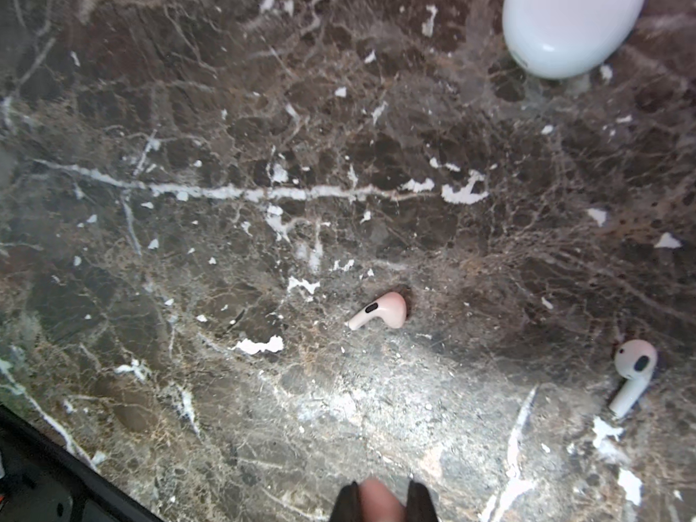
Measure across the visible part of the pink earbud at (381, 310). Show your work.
Physical size ≈ 2.3 cm
Edge pixels: (359, 311), (407, 309)
Size in the image = √((407 - 359)² + (311 - 309)²) = 48 px
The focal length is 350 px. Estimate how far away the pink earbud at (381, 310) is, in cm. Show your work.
Depth = focal length · physical size / size in the image = 350 · 2.3 / 48 = 16.8 cm
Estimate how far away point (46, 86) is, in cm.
23.8
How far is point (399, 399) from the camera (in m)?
0.183
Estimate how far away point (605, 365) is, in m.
0.154
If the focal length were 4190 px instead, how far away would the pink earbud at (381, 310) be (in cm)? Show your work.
Depth = focal length · physical size / size in the image = 4190 · 2.3 / 48 = 200.8 cm
